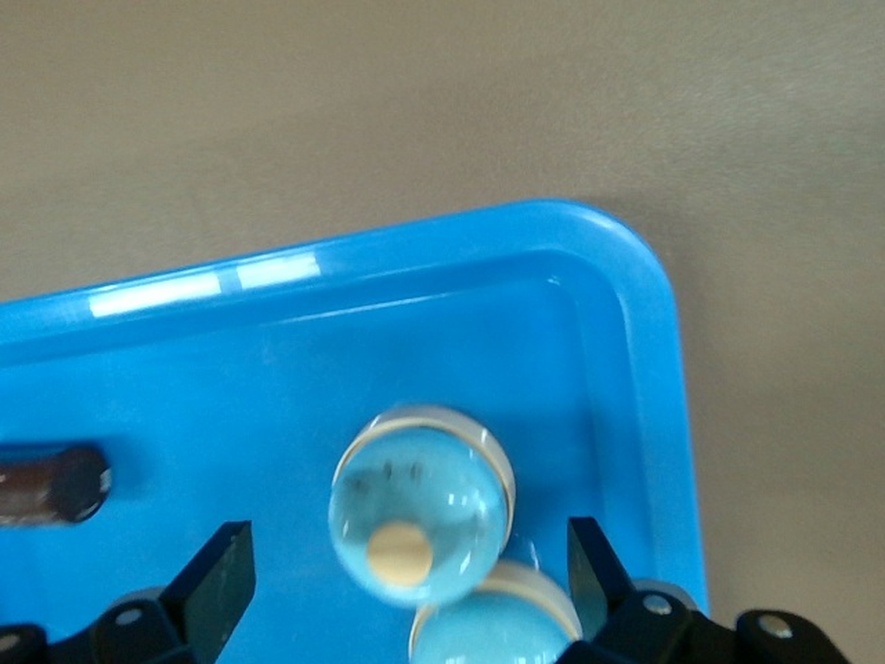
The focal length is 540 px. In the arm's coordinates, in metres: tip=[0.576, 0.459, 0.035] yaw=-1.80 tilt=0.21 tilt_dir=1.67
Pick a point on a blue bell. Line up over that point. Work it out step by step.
Blue bell: at (422, 504)
Going straight down, the gripper lands at: (410, 529)
Gap right in the picture ≈ 0.004 m
Gap up in the picture ≈ 0.009 m
Picture right, in the arm's axes = (cos(yaw), sin(yaw)) = (cos(-1.80), sin(-1.80)) = (-0.227, -0.974)
Picture up, in the arm's axes = (-sin(yaw), cos(yaw)) = (0.974, -0.227)
Move = gap right × picture right + gap up × picture up = 0.004 × (-0.227, -0.974) + 0.009 × (0.974, -0.227) = (0.008, -0.006) m
Target = tip + move = (0.576, 0.459) + (0.008, -0.006) = (0.584, 0.453) m
Length of the move = √(0.008² + (-0.006)²) = 0.010 m
Lined up before the move (within 0.02 m)? 0.010 < 0.02, so yes
